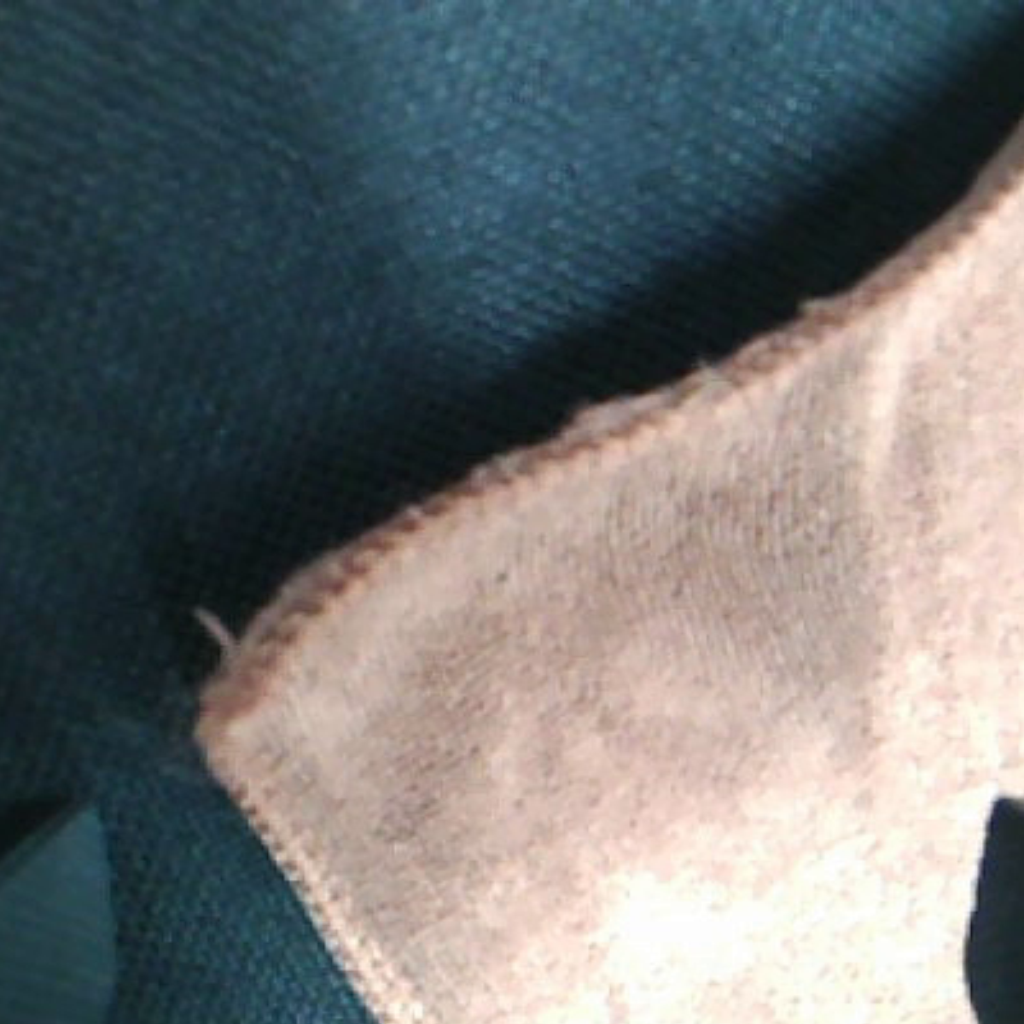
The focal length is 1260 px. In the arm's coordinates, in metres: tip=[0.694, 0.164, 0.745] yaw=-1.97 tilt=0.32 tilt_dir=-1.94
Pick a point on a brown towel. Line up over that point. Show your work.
Brown towel: pixel (618, 756)
Spot straight below the gripper: (513, 841)
Error right in the image ≈ 0.012 m
Error up in the image ≈ 0.007 m
Image right, in the arm's axes = (cos(yaw), sin(yaw)) = (cos(-1.97), sin(-1.97)) = (-0.389, -0.921)
Image up, in the arm's axes = (-sin(yaw), cos(yaw)) = (0.921, -0.389)
Move = error right · image right + error up · image up = 0.012 · (-0.389, -0.921) + 0.007 · (0.921, -0.389) = (0.002, -0.014) m
New position = tip + move = (0.694, 0.164) + (0.002, -0.014) = (0.696, 0.150) m
Distance to move = √(0.002² + (-0.014)²) = 0.014 m
Lined up before the move (within 0.02 m)? 0.014 < 0.02, so yes
